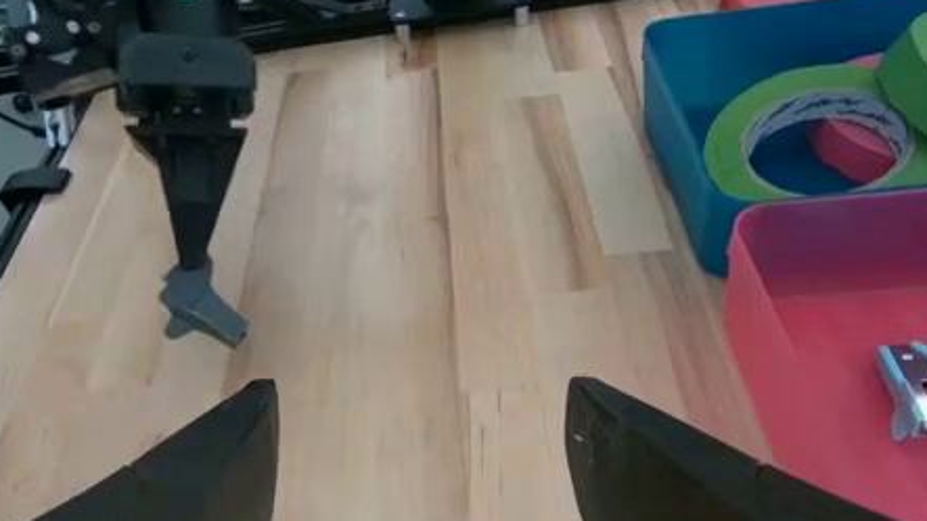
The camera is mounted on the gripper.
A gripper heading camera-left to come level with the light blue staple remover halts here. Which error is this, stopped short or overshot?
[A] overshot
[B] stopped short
A
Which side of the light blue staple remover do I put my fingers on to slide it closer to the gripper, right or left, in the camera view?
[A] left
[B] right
B
